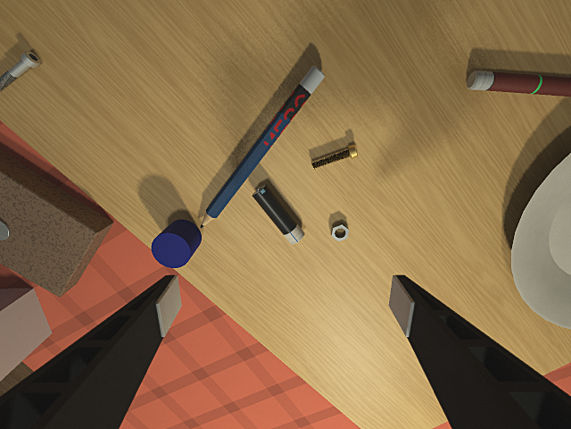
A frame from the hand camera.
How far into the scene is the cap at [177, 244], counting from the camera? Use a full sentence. The cap at [177, 244] is at a depth of 211 mm.
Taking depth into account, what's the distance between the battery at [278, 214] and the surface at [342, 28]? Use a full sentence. From the battery at [278, 214] to the surface at [342, 28] it is 130 mm.
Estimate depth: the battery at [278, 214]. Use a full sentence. The photo places the battery at [278, 214] at a depth of 214 mm.
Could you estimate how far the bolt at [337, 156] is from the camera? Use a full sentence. Along the camera's viewing axis, the bolt at [337, 156] is 204 mm out.
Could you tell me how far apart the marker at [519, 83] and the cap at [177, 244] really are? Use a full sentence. The segment joining the marker at [519, 83] and the cap at [177, 244] has a length of 253 mm.
